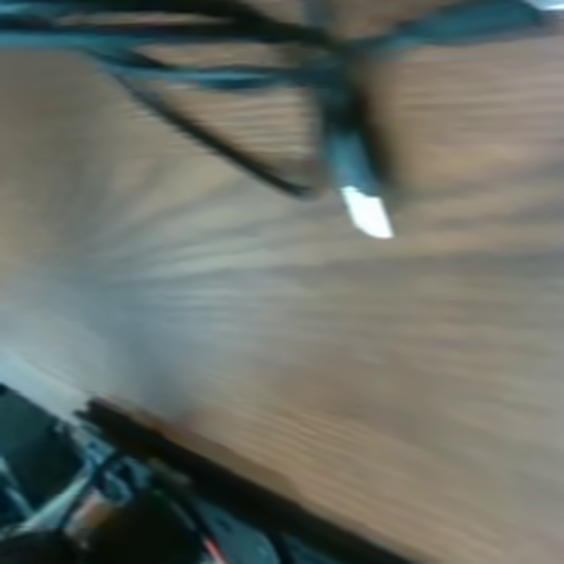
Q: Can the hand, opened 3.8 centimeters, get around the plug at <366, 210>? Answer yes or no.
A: yes
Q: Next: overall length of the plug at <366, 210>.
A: about 4.4 centimeters
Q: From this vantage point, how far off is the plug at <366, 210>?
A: about 21.8 centimeters
